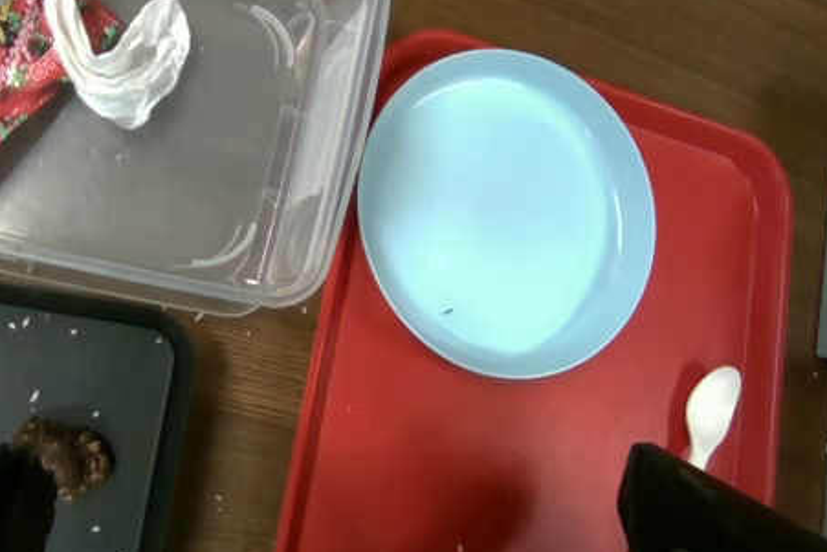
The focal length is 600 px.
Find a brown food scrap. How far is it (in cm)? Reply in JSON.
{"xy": [72, 448], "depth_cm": 26.6}
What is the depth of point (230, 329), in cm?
30.7
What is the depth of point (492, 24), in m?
0.367
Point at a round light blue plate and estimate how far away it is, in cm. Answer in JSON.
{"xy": [508, 228], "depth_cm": 34.8}
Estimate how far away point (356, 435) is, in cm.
31.4
